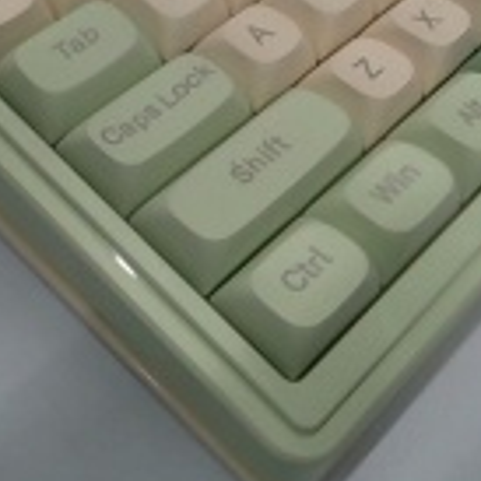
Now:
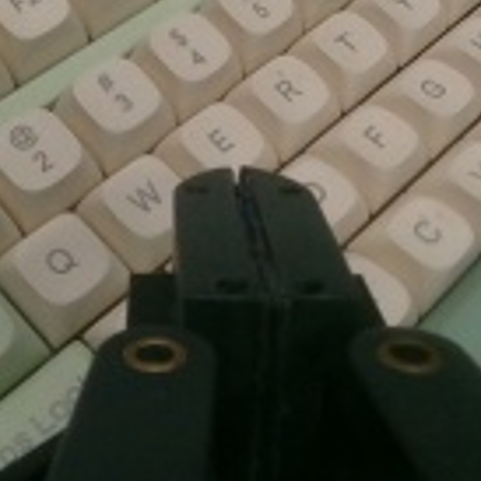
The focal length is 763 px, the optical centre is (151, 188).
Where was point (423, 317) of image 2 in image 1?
out of view
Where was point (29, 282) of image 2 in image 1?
[146, 1]
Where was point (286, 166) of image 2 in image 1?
out of view
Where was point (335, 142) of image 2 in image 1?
out of view
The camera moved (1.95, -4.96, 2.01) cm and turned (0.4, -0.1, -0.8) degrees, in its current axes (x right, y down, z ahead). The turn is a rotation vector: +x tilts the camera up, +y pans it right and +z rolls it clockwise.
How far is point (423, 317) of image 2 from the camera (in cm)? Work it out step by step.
Match in image 1: out of view, so can't triangulate
Depth by eye ≈ 13.2 cm
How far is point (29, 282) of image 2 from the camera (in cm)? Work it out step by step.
Match in image 1: (146, 1)
Lens distortion: small
With the camera's turn undone = (146, 1) rotated by (-0.4, 0.1, 0.8) degrees = (150, 7)
Shift in y = 7 − 282 = -275 px
Pixels from centre = 7 − 188 = -181 px
Depth = (focal length × move down − pixels from centre × move ahead) / shift = (763 × (-4.96) − (-181) × 2.01) / (-275) = (-3784.48 − (-363.81)) / (-275) = -3420.67 / (-275) = 12.4 cm
